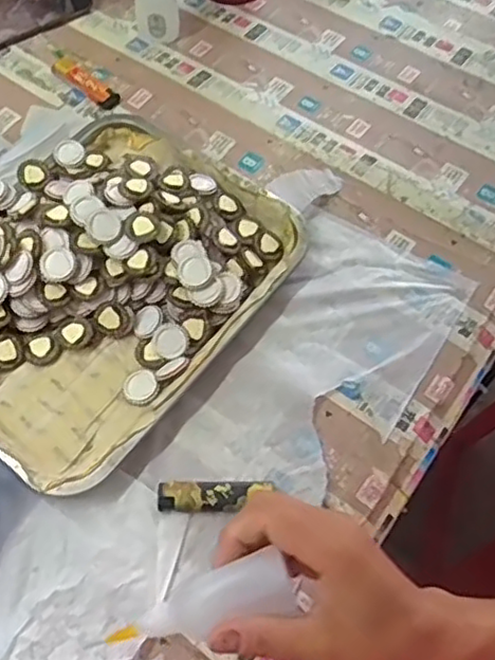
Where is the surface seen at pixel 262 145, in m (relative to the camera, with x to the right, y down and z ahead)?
(0.014, -0.172, 0.631)

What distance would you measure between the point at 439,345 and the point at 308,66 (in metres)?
0.332

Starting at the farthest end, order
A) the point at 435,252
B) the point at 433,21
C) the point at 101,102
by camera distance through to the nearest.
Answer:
the point at 433,21, the point at 101,102, the point at 435,252

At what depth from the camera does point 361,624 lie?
35.3 centimetres

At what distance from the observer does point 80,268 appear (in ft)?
1.735

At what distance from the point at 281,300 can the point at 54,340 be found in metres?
0.184

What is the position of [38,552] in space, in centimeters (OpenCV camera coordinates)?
(-14.1, 15.0, 45.8)

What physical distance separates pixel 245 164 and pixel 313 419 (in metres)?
0.251

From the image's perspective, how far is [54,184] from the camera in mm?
576

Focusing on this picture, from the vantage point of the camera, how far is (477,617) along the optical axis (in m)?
0.383

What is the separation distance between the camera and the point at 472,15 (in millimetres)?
738

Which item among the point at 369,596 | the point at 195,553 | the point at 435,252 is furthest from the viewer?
the point at 435,252

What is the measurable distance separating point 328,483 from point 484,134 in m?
0.369

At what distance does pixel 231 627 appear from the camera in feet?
1.154

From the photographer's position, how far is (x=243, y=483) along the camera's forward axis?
1.577 ft

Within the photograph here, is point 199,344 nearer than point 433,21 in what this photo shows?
Yes

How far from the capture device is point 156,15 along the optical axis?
0.676 m

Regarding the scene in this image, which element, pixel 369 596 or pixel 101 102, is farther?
pixel 101 102

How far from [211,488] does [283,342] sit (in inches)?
5.13

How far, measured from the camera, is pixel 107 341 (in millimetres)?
538

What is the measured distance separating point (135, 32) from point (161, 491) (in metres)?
0.487

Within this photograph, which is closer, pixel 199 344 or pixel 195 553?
pixel 195 553

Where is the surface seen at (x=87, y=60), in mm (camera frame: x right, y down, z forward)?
(-164, -275, 682)
